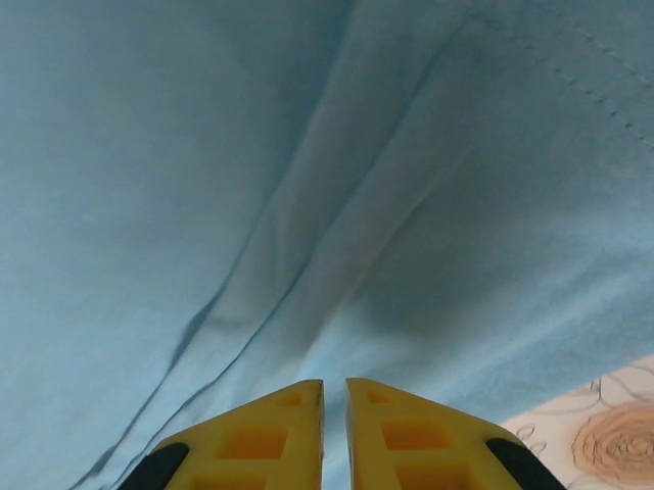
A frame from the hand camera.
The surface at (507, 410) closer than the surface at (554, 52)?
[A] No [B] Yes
[A] No
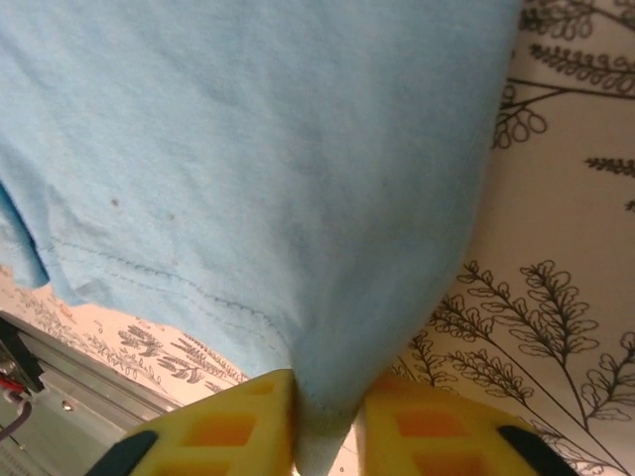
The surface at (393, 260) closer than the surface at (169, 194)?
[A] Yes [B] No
[A] Yes
